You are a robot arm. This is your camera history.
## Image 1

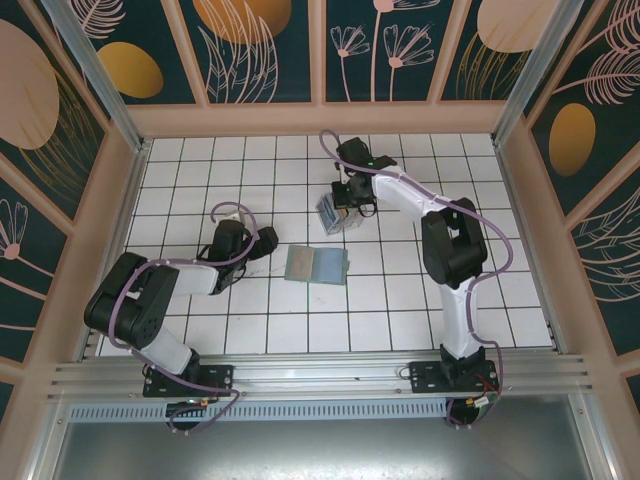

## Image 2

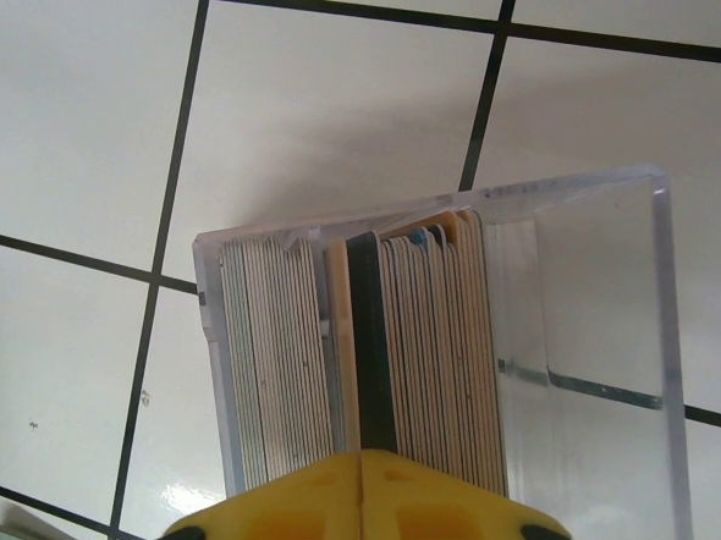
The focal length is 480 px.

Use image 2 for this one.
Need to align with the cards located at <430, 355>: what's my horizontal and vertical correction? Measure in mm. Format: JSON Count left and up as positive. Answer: {"left_mm": -13, "up_mm": 23}
